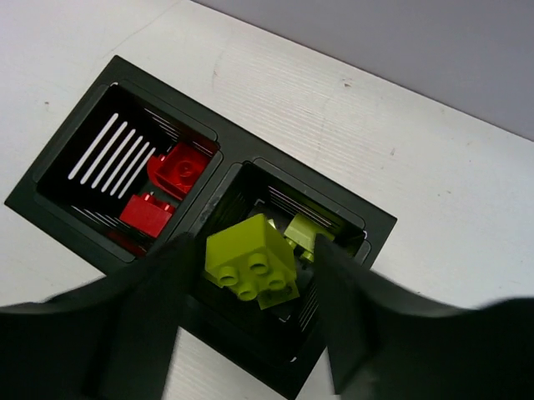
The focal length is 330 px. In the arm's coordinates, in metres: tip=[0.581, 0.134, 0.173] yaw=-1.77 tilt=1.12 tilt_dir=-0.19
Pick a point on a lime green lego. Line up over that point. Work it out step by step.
Lime green lego: at (301, 232)
Going straight down, the gripper lands at: (253, 241)
Gap right in the image ≈ 0.028 m
Gap up in the image ≈ 0.015 m
Image right, in the arm's axes = (cos(yaw), sin(yaw)) = (cos(-1.77), sin(-1.77)) = (-0.198, -0.980)
Image up, in the arm's axes = (-sin(yaw), cos(yaw)) = (0.980, -0.198)
Move = gap right * image right + gap up * image up = 0.028 * (-0.198, -0.980) + 0.015 * (0.980, -0.198) = (0.009, -0.030) m
Goal = tip + move = (0.581, 0.134) + (0.009, -0.030) = (0.590, 0.104) m
Distance to move = sqrt(0.009^2 + (-0.030)^2) = 0.031 m
Lined up before moving (within 0.02 m)? 0.031 >= 0.02, so no
